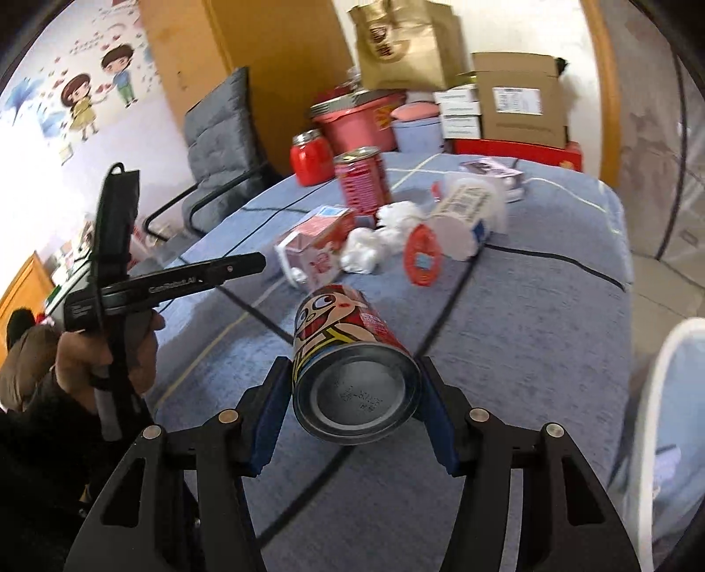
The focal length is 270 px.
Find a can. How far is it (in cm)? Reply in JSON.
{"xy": [356, 380], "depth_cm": 10.3}
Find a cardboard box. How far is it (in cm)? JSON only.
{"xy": [456, 126], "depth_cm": 63.1}
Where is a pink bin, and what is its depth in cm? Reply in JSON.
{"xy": [363, 124], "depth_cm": 73.9}
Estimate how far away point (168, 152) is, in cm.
107.1
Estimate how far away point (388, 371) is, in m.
0.103
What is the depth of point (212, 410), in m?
0.166
